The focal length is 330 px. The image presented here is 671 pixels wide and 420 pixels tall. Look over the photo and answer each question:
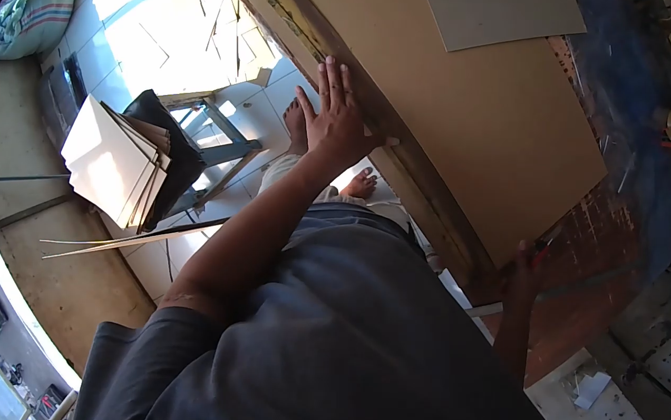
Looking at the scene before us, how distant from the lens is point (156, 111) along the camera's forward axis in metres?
0.862

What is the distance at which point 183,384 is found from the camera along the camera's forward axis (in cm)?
17.6

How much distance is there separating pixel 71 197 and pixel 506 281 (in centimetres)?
200.2

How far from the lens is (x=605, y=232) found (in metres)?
0.563

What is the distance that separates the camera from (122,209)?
2.651ft

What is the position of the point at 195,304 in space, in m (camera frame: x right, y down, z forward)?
(-0.143, 0.096, 0.299)

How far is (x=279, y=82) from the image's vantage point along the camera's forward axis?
1368 mm

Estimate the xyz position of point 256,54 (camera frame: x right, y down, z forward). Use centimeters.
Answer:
(-36.0, -70.2, 132.4)

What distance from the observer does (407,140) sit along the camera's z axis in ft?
1.761

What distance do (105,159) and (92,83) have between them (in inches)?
45.93

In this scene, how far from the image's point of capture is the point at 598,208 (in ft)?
1.803

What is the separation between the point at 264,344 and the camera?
0.690 ft

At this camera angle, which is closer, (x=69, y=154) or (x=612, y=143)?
(x=612, y=143)

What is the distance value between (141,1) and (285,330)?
6.101ft

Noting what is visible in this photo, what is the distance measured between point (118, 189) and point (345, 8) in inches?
30.80

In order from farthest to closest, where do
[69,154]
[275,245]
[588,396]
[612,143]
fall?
1. [69,154]
2. [588,396]
3. [612,143]
4. [275,245]

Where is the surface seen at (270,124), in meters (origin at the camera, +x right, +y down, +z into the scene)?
(-0.294, -0.386, 1.411)

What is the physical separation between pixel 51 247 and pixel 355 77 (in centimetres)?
198.3

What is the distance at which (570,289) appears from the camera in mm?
602

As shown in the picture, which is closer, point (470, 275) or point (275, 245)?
point (275, 245)

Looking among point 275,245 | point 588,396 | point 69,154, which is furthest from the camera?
point 69,154

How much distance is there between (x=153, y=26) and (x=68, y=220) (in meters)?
1.174
